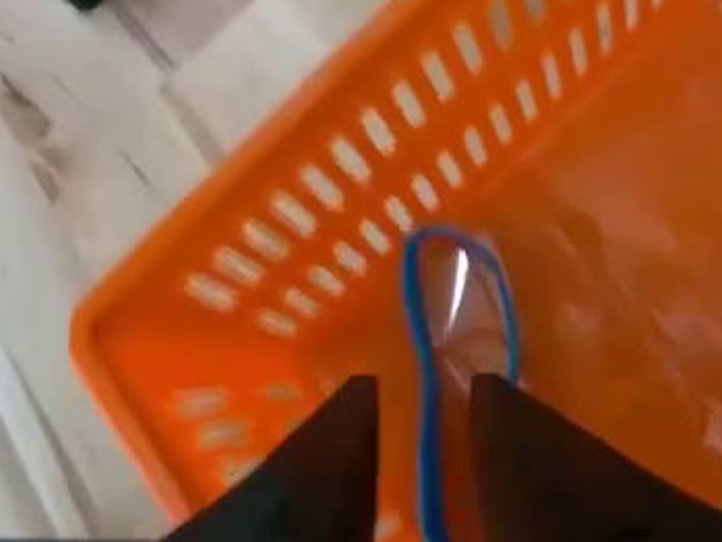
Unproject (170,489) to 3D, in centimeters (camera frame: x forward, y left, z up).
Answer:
(9.8, 2.8, -3.2)

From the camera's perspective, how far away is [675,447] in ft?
0.411

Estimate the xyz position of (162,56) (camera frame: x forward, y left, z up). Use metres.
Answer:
(0.188, 0.055, 0.059)

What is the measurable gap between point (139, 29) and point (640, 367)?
0.524ft

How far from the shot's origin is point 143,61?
19.0 cm

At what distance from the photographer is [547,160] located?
0.145 m

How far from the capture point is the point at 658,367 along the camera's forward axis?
0.129m

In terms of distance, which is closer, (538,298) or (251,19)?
(538,298)

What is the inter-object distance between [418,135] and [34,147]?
129 millimetres

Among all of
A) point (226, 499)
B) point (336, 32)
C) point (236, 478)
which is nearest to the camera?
point (226, 499)

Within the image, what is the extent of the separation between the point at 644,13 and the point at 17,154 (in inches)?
6.74

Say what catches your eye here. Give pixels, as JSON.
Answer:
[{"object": "blue band", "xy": [441, 400]}]

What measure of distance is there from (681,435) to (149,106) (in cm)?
15.4

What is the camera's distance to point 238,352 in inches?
5.28

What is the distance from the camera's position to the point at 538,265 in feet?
0.461

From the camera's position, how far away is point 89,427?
171 mm

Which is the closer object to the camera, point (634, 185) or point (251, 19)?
point (634, 185)

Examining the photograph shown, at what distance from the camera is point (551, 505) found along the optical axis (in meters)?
0.070
